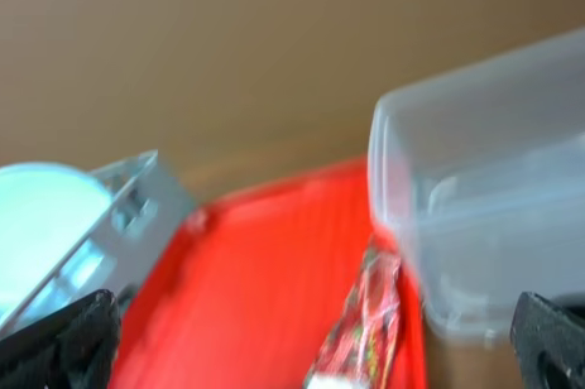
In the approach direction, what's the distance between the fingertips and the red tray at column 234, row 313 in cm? 20.5cm.
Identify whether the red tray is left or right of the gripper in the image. Left.
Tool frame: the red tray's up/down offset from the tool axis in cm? Down: 20.7cm.
